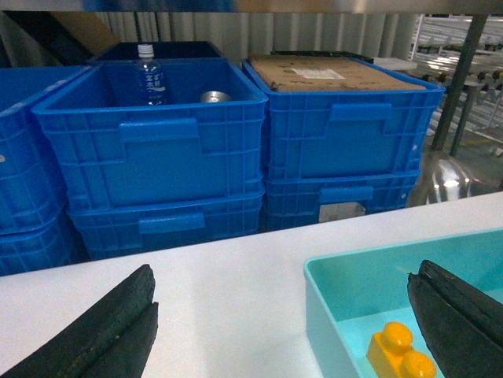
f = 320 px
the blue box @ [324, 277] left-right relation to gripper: Right
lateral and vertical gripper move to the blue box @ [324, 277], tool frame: Right: 2.4 in / down: 6.8 in
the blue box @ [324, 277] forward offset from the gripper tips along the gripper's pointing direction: 6.7 in
